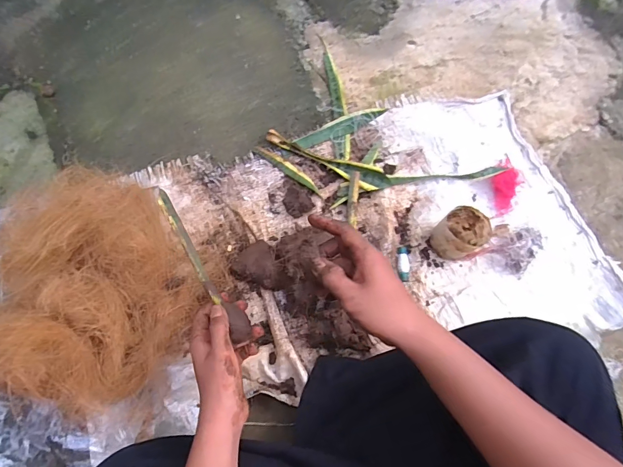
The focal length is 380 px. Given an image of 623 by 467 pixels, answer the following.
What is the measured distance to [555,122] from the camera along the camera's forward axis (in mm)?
750

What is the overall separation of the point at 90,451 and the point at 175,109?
61.2 centimetres

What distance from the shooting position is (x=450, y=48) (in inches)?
31.68

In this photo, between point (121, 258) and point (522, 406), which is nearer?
point (522, 406)

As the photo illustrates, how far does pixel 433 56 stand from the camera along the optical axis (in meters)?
0.802

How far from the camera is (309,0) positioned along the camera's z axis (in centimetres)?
85.1

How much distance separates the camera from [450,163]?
718mm

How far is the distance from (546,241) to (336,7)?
2.099ft

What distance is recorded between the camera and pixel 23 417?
1.745 feet

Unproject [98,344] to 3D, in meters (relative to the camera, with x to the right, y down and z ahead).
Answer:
(-0.286, 0.149, 0.488)

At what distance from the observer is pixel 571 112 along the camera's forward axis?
75.4 centimetres

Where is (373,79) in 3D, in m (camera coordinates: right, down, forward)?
(0.124, -0.314, 0.783)

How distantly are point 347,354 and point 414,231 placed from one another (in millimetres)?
243

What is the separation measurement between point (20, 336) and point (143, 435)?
0.213 metres

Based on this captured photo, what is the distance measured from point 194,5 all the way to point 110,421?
84.5 cm

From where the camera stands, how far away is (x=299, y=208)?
0.680 metres

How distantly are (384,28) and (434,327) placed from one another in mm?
712

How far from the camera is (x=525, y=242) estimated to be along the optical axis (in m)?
0.659

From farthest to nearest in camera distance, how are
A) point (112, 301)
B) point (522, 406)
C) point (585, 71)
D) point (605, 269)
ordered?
1. point (585, 71)
2. point (605, 269)
3. point (112, 301)
4. point (522, 406)

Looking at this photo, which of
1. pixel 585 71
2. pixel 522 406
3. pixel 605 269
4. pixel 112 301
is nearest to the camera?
pixel 522 406

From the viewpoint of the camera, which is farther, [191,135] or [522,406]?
[191,135]

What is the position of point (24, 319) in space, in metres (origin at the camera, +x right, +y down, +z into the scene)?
(-0.339, 0.101, 0.424)
